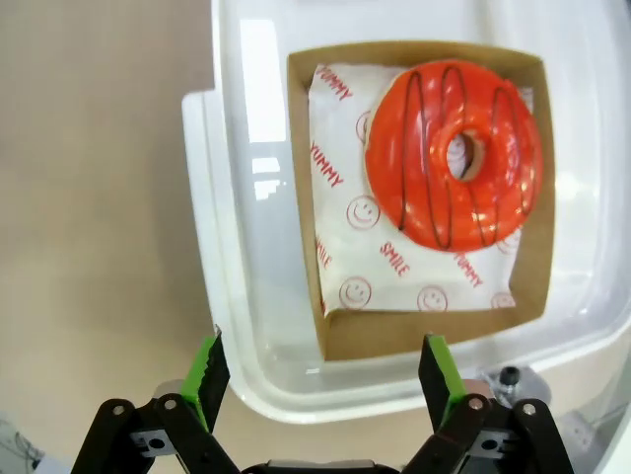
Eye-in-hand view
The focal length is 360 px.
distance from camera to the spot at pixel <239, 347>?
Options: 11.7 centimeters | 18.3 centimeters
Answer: 18.3 centimeters
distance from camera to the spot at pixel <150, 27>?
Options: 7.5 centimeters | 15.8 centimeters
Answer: 15.8 centimeters
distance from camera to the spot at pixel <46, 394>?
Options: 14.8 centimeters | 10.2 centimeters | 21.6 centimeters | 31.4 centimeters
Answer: 21.6 centimeters
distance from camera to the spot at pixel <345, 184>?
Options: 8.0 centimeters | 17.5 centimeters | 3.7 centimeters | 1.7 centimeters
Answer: 17.5 centimeters
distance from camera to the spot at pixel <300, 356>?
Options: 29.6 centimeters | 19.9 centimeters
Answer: 19.9 centimeters
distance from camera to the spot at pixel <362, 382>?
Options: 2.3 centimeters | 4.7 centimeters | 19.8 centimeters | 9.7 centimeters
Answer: 19.8 centimeters
